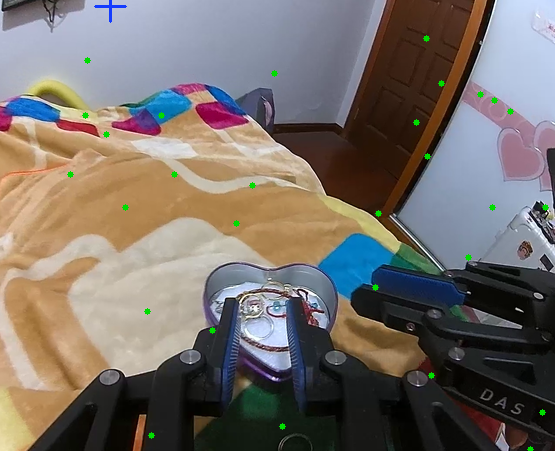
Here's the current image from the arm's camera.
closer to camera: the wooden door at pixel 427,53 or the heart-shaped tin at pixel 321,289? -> the heart-shaped tin
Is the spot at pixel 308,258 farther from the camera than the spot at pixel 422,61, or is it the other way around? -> the spot at pixel 422,61
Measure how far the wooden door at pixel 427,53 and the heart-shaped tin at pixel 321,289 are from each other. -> about 188.1cm
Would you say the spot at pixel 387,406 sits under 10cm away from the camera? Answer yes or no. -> yes
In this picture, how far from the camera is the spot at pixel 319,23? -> about 136.8cm
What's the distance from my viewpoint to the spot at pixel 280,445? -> about 13.0cm
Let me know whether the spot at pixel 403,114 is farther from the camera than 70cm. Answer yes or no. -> yes
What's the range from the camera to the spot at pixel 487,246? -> about 87.7cm
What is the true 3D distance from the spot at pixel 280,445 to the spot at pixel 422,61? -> about 199.4cm
